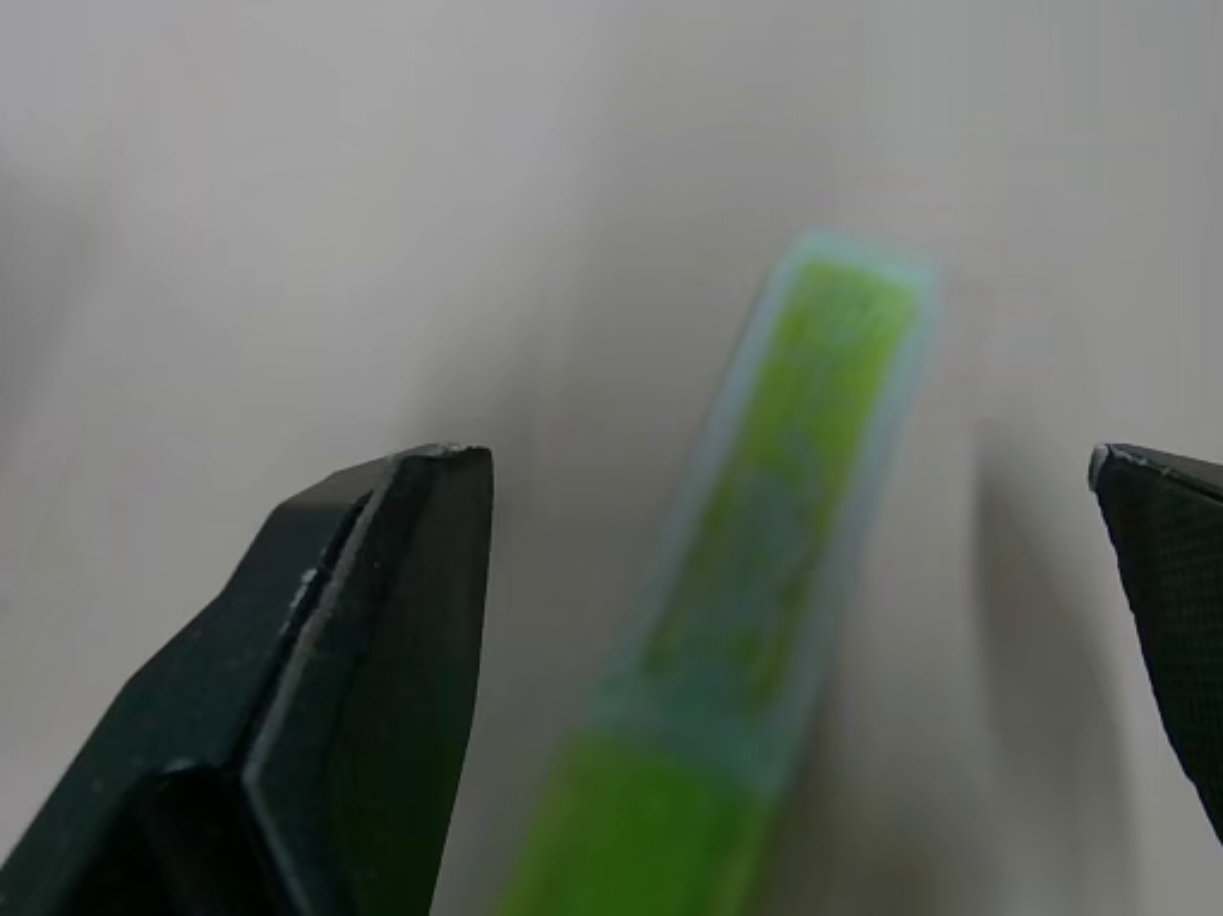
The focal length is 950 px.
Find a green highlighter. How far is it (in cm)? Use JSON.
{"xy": [648, 835], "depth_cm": 9.6}
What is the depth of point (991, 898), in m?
0.098
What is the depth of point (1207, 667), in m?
0.079
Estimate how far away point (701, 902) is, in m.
0.094
